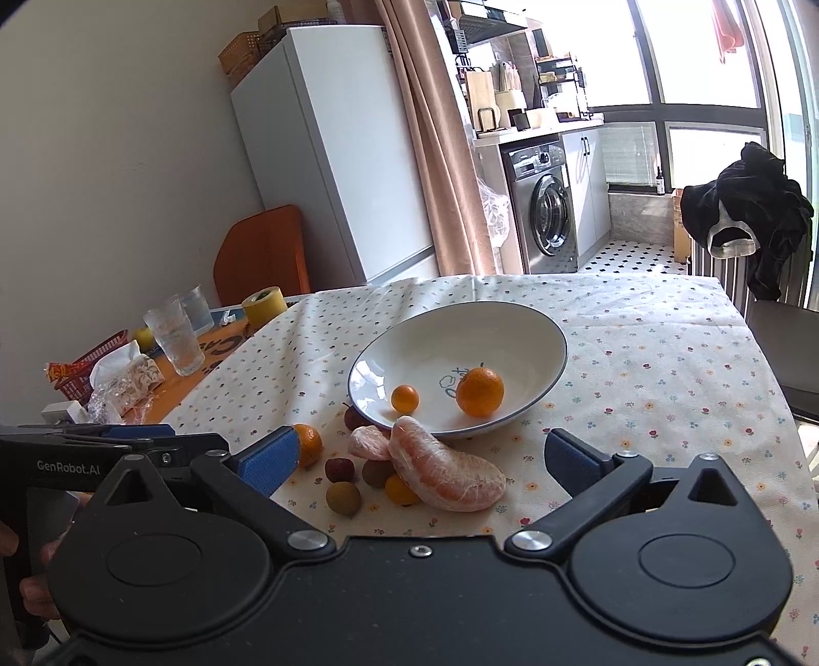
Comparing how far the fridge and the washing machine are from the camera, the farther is the washing machine.
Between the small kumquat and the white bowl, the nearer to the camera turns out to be the small kumquat.
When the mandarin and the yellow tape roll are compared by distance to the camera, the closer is the mandarin.
